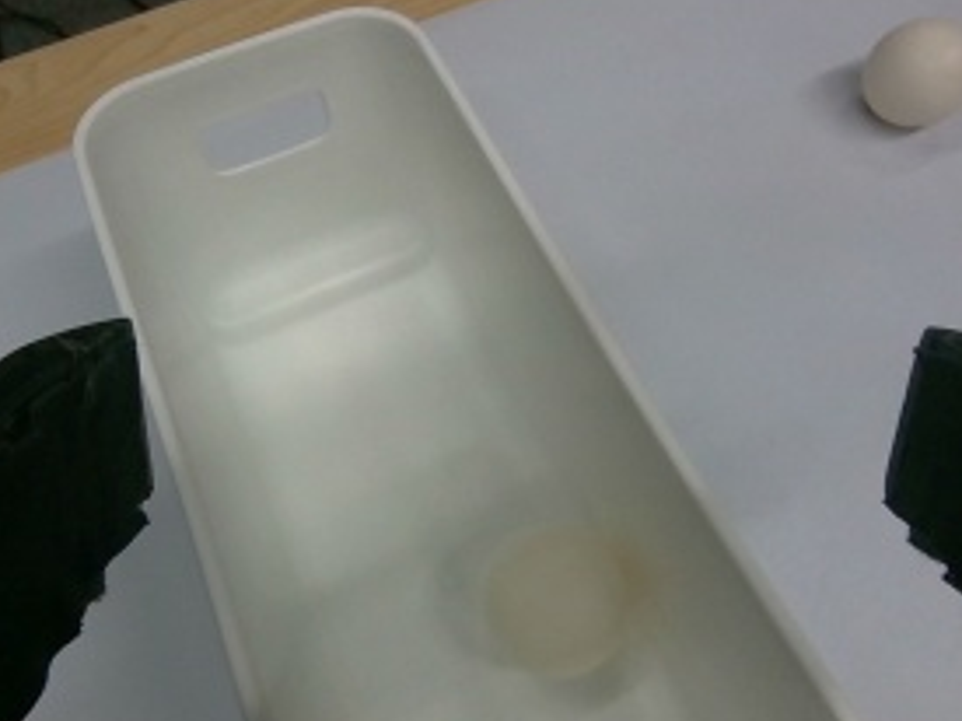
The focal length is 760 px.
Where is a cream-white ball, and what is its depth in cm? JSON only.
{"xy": [925, 64], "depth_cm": 27.7}
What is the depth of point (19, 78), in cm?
37.2
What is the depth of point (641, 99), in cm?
31.9
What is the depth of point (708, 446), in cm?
24.7
